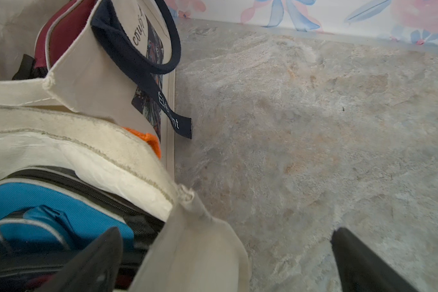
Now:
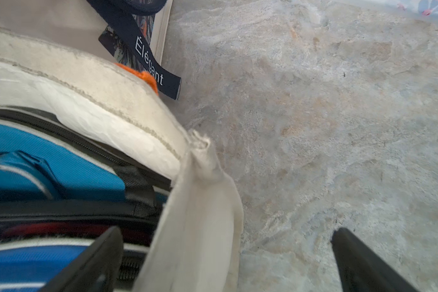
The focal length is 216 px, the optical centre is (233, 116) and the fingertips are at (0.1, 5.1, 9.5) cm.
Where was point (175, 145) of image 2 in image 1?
[172, 196]
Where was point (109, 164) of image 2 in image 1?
[119, 214]
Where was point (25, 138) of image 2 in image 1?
[48, 194]
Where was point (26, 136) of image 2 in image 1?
[49, 193]
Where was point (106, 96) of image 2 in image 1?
[117, 154]
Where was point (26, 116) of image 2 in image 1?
[50, 174]
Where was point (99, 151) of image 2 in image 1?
[111, 202]
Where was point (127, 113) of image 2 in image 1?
[134, 168]
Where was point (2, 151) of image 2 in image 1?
[28, 206]
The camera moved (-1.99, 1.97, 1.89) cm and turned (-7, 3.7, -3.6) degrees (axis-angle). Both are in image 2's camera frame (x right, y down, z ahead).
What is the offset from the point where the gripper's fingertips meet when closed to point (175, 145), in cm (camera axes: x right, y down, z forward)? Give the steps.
Same point in image 1: (172, 196)
Lens distortion: small, but non-square pixels can throw off triangulation
Depth by eye ~ 13.8 cm
Right of the camera = (x - centre x) * depth / focal length = (175 - 233) * 13.8 / 216 = -3.7 cm
Down from the camera = (y - centre y) * depth / focal length = (145 - 116) * 13.8 / 216 = 1.9 cm
From the fingertips = (right, down, depth) - fingertips = (-3.7, 1.9, 13.8) - (0.1, 5.1, 9.5) = (-3.8, -3.2, 4.3) cm
Would closing now pinch that exact spot? no
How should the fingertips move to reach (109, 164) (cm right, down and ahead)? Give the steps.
Same point in image 1: (119, 214)
Lens distortion: small, but non-square pixels can throw off triangulation
Depth by eye ~ 16.2 cm
Right of the camera ~ -9.3 cm
Down from the camera ~ 3.4 cm
From the fingertips = (right, down, depth) - fingertips = (-9.3, 3.4, 16.2) - (0.1, 5.1, 9.5) = (-9.4, -1.7, 6.7) cm
Would closing now pinch that exact spot? no
